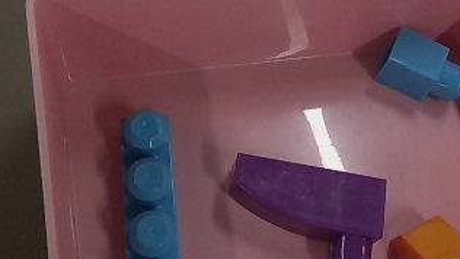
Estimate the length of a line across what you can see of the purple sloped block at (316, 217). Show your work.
Physical size: about 8.9 cm
Endpoints: (240, 203), (381, 229)
Apparent size = sqrt((381 - 240)^2 + (229 - 203)^2) = 143 px
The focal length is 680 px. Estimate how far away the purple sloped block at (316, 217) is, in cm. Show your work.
Distance from the camera = focal length * physical size / apparent size = 680 * 8.9 / 143 = 42.3 cm
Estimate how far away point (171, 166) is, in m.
0.416
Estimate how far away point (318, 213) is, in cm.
41.0
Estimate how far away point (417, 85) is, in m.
0.478
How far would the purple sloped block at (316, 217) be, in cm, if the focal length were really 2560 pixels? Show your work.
Distance from the camera = focal length * physical size / apparent size = 2560 * 8.9 / 143 = 159.3 cm
